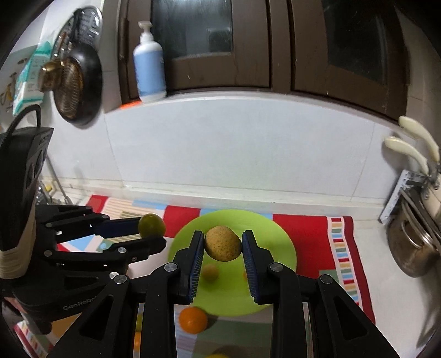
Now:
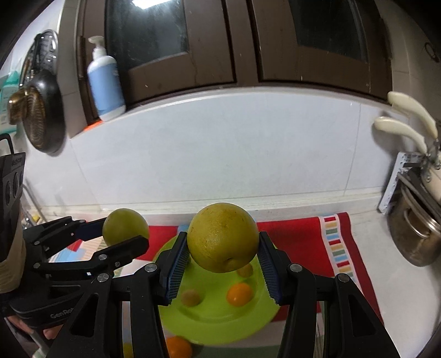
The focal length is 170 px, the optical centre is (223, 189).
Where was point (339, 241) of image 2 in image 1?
[342, 240]
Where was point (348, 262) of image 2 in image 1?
[348, 259]
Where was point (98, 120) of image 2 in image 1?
[136, 100]
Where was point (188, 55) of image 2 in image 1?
[232, 56]
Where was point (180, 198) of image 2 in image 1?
[207, 184]
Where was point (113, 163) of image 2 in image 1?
[147, 142]
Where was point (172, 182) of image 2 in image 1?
[203, 168]
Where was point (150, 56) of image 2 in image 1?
[195, 51]
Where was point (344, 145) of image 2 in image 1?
[356, 157]
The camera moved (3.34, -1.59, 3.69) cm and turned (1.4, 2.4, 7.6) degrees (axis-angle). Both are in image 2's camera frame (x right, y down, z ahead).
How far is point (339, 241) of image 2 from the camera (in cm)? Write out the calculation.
Match in image 1: (342, 240)
Lens distortion: too large to triangulate
Depth by eye ~ 25.5 cm
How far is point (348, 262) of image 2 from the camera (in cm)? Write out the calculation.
Match in image 1: (348, 259)
Lens distortion: too large to triangulate
Depth by eye ~ 21.6 cm
